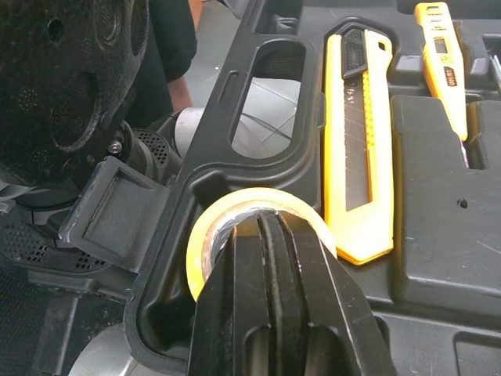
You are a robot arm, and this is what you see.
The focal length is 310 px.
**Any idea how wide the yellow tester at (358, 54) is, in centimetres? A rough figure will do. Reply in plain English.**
Measured across, the yellow tester at (358, 54) comes to 3 cm.

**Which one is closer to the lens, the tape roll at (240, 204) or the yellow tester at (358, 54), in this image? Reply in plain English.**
Between the tape roll at (240, 204) and the yellow tester at (358, 54), the one more in the foreground is the tape roll.

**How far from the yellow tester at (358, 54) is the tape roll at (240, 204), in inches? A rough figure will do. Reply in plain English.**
Measured point to point, the tape roll at (240, 204) and the yellow tester at (358, 54) are 4 in apart.

